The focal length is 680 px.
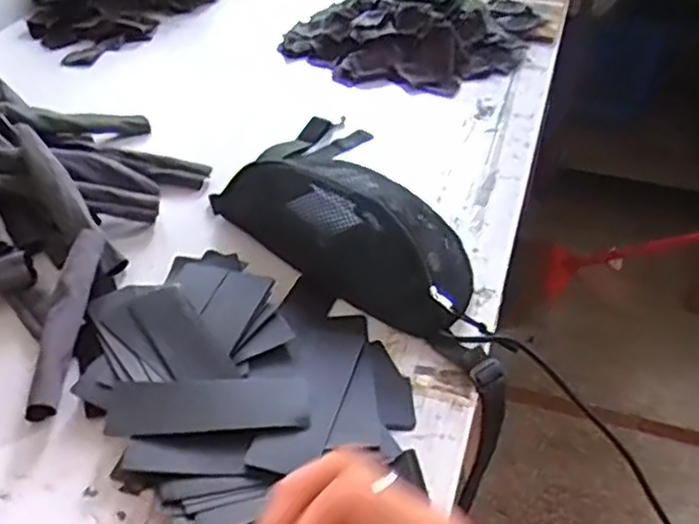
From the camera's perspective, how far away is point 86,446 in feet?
1.688

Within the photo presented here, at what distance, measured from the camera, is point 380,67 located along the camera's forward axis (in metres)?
0.972

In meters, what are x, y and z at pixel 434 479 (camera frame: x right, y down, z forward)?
(0.060, 0.156, 0.488)

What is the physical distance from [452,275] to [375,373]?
12.4 centimetres

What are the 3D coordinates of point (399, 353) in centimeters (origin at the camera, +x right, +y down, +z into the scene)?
(4.3, 7.9, 58.7)

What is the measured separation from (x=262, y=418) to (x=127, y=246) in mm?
276

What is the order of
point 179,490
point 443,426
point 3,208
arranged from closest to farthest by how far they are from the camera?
1. point 179,490
2. point 443,426
3. point 3,208

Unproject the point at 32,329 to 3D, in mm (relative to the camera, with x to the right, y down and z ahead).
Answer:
(-279, 59, 601)

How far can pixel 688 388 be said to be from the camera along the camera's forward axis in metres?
1.537

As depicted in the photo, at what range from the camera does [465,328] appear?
597 mm

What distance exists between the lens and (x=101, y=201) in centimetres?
71.2

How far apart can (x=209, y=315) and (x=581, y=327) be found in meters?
1.234

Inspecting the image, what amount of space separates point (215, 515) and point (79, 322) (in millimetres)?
223

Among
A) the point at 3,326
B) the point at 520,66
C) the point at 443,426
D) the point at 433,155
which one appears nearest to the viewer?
the point at 443,426

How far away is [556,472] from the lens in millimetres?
1351

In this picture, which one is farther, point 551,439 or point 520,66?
point 551,439

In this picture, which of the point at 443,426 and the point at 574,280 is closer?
the point at 443,426

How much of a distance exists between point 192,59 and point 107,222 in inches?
17.95

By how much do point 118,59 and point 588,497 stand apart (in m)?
1.131

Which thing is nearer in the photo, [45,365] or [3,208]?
[45,365]

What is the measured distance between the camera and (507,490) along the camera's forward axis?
1335 mm

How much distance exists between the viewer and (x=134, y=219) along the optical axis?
71.4 centimetres

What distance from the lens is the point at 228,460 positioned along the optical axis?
485 millimetres
